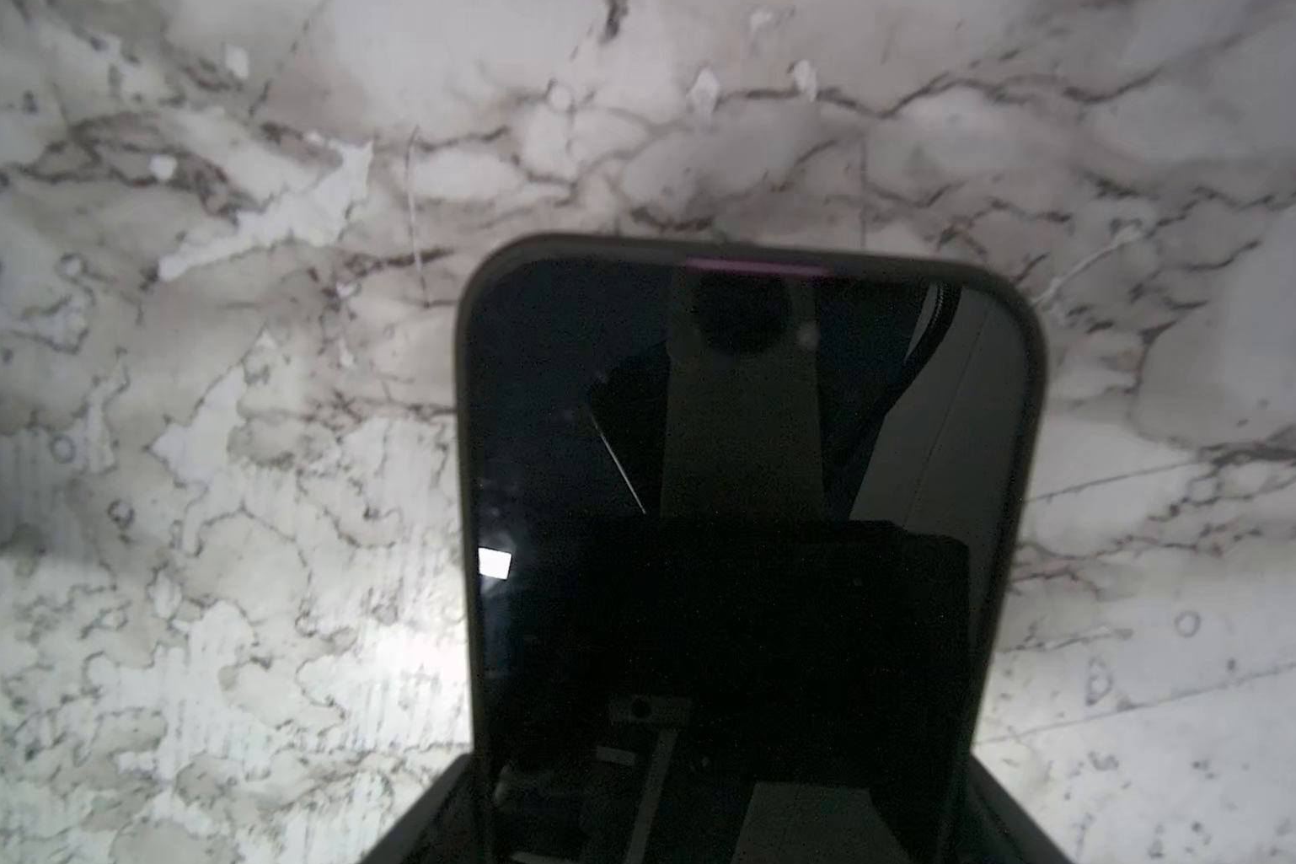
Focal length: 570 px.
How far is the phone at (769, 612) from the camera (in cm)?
8.4
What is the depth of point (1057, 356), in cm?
11.4
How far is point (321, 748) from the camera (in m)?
0.128
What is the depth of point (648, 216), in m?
0.109
